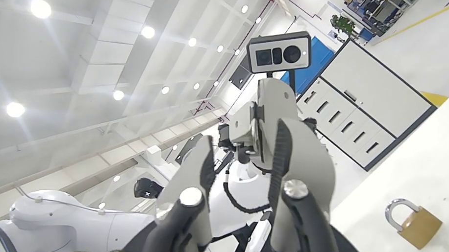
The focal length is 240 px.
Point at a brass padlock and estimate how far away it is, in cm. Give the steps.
Location: (418, 227)
Endpoints: (399, 235), (421, 206)
Apparent size = √((421 - 399)² + (235 - 206)²) = 36 px
Real size ≈ 4.3 cm
Distance from the camera = focal length × real size / apparent size = 240 × 4.3 / 36 = 28.7 cm
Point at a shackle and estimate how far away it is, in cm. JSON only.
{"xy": [388, 213], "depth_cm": 28.7}
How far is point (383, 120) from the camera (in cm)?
171.3
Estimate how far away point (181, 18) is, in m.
4.55
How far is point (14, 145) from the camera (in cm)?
354.0
